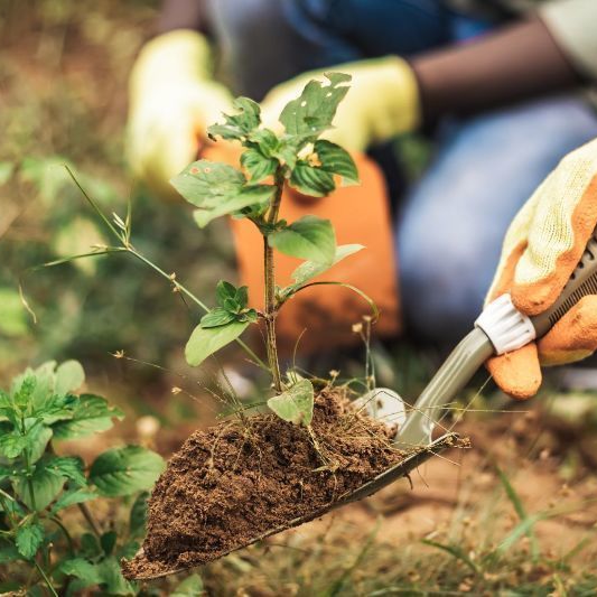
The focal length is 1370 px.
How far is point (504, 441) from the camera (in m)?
1.035
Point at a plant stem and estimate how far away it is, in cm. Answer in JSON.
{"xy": [270, 282], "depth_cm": 72.4}
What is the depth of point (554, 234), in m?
0.760
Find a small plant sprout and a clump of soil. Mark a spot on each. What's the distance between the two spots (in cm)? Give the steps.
Small plant sprout: at (263, 211), depth ≈ 69.0 cm
Clump of soil: at (255, 481), depth ≈ 73.7 cm
Difference across the image ≈ 14.2 cm
Depth difference = 73.7 − 69.0 = 4.7 cm
Straight-line distance = √(difference across the image² + depth difference²) = √(14.2² + 4.7²) = 15.0 cm
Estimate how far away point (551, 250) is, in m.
0.752
